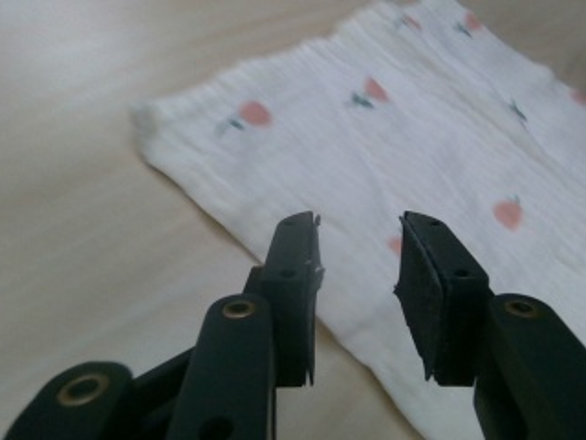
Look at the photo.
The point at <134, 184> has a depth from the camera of 17.4 centimeters.
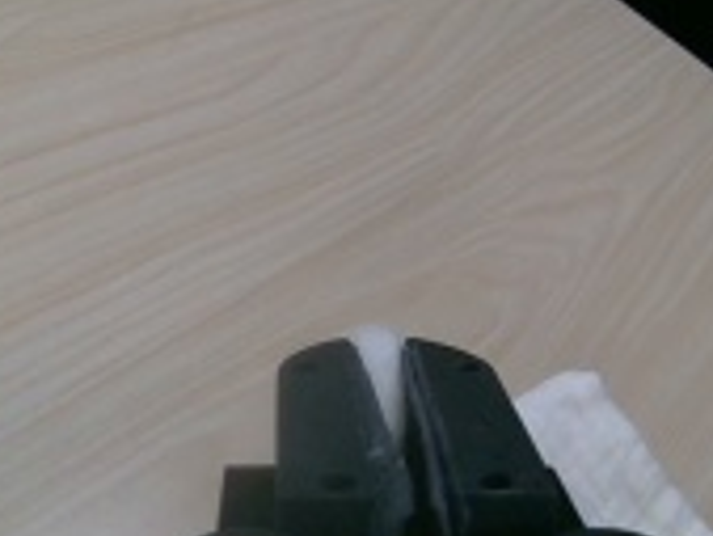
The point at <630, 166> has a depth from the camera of 44.9 centimeters.
